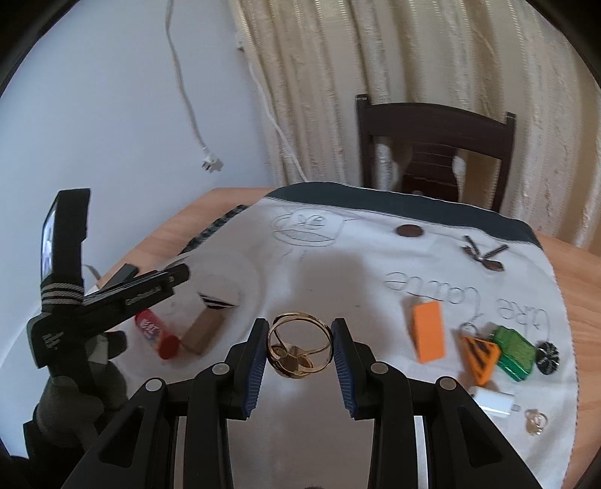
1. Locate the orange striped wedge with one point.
(481, 354)
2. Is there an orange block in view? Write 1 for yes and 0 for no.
1
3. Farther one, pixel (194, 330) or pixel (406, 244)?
Pixel (406, 244) is deeper.
